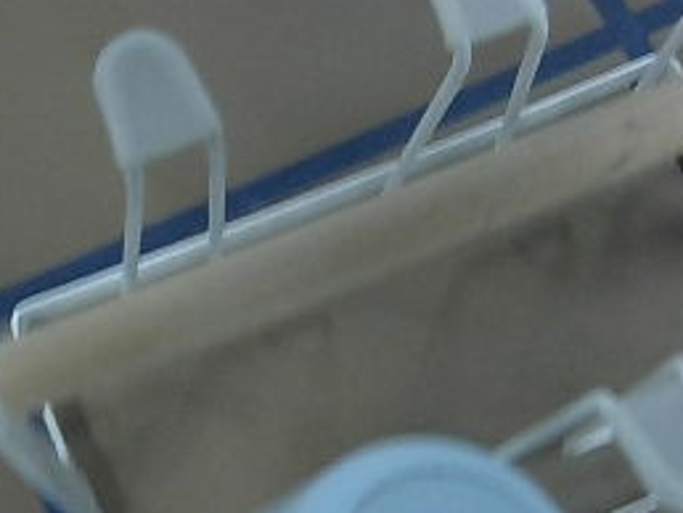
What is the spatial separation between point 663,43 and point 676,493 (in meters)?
0.24

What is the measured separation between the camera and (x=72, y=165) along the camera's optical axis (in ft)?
1.29

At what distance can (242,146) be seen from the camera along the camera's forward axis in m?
0.40

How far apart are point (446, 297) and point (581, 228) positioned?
0.05 meters

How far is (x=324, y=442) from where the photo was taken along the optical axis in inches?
14.49

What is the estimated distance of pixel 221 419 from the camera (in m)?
0.37

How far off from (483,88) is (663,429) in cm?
21.0

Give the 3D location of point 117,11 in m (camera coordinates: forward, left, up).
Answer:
(0.413, 0.075, 0.082)

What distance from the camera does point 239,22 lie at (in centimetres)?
41.4

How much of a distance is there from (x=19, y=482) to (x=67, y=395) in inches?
6.83

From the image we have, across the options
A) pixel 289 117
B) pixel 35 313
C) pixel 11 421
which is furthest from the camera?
pixel 289 117

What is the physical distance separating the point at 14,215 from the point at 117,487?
94 millimetres

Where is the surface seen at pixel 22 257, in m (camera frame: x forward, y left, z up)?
(0.383, 0.100, 0.000)

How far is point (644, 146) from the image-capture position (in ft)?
0.71

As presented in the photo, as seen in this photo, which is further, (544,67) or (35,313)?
(544,67)

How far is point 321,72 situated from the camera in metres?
0.41

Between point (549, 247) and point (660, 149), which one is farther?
point (549, 247)

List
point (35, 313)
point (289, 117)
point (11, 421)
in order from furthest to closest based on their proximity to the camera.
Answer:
point (289, 117), point (35, 313), point (11, 421)

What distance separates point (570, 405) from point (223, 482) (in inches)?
4.24

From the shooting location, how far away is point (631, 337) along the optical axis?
38.5 centimetres

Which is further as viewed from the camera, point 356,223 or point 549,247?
point 549,247

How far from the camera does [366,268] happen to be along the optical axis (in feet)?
0.68

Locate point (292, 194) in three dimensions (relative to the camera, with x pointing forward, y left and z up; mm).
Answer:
(395, 16, 20)
